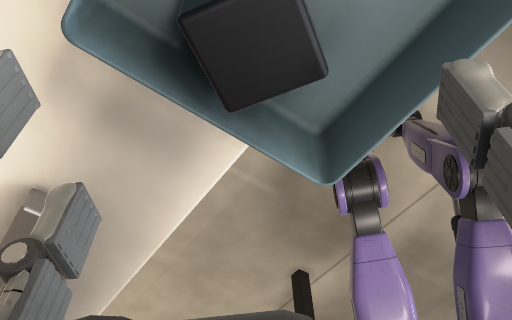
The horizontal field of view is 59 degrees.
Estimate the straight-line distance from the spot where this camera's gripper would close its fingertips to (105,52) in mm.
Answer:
116

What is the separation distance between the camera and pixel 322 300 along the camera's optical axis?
5.943 ft

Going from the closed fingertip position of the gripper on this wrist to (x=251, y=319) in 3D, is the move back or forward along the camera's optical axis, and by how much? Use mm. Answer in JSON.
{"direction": "back", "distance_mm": 128}

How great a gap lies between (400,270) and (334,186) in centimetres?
17.9

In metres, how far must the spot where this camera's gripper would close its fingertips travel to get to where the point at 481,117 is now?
0.072

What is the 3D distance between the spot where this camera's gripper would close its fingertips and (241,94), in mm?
88

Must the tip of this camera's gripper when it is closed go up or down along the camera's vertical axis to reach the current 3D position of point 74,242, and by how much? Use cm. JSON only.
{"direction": "down", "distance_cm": 4.3}

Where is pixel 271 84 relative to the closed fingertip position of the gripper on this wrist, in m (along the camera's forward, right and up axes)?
(0.083, 0.012, 0.025)

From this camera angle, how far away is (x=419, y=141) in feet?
3.164

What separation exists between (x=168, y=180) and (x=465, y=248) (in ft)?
2.053

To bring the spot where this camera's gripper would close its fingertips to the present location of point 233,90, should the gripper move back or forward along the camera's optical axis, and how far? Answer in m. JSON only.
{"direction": "forward", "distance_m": 0.084}

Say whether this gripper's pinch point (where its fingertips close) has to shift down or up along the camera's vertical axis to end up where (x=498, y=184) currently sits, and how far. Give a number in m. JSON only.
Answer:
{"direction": "down", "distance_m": 0.020}

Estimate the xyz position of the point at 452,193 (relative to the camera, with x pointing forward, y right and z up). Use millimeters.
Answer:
(816, 354, -60)

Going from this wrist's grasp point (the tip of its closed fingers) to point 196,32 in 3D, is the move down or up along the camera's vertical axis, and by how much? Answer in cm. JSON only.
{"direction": "up", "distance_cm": 4.7}

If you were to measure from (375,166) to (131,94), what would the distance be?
22.25 inches

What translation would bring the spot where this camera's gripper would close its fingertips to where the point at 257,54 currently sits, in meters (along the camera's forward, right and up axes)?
(0.072, 0.005, 0.038)

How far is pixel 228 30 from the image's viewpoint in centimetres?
21.8

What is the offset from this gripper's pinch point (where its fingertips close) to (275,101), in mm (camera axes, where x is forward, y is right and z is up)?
(159, 17, 26)

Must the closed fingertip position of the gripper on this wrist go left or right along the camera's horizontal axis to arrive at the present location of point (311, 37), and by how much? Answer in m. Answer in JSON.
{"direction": "right", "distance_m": 0.031}

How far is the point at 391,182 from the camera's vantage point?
1.431m
